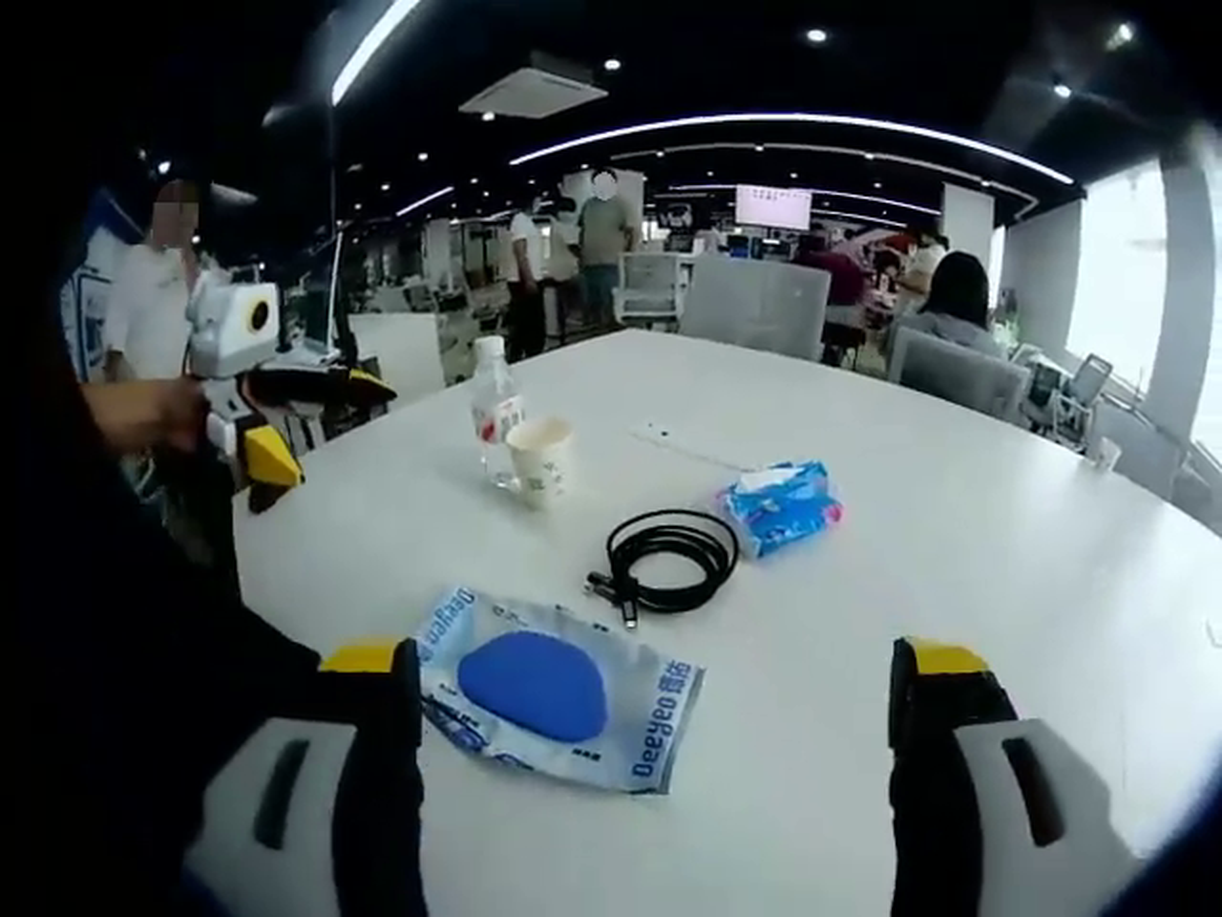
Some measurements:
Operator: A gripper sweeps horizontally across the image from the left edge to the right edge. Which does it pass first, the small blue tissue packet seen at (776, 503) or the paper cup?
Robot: the paper cup
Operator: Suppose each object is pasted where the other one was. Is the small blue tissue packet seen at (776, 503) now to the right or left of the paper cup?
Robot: left
